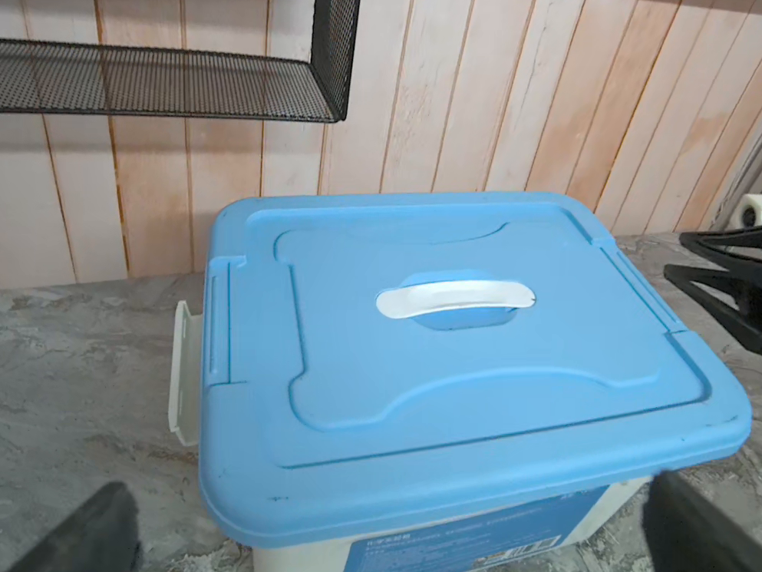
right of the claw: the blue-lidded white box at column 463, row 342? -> yes
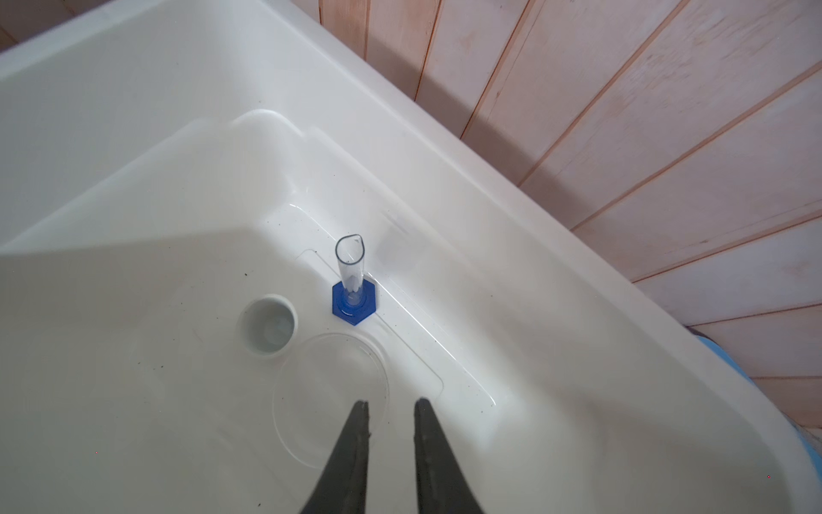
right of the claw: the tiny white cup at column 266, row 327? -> no
